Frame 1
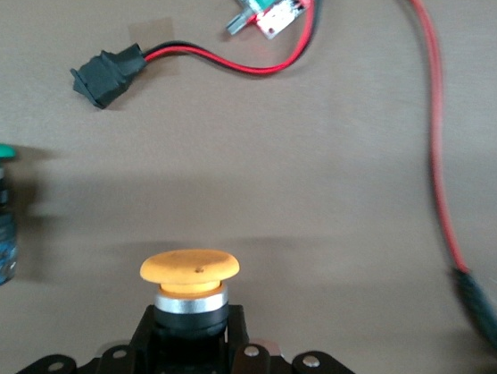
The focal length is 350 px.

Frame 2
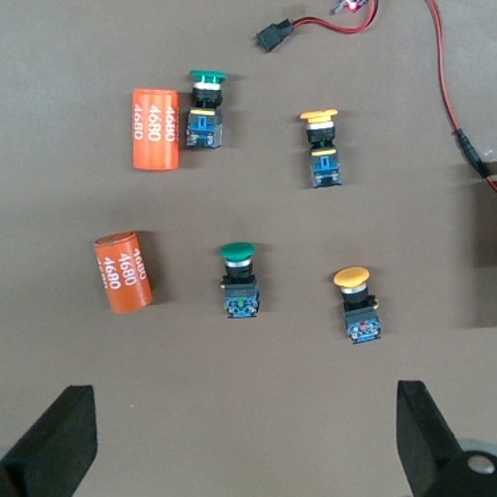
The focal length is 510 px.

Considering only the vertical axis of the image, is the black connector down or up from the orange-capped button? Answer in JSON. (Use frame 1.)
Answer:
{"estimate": "up"}
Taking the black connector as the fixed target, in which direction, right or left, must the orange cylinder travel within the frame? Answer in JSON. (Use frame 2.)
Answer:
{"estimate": "right"}
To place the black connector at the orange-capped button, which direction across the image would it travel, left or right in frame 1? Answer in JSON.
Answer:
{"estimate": "right"}
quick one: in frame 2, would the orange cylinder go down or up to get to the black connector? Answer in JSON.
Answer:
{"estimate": "up"}
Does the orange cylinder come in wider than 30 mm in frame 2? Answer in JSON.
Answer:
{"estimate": true}
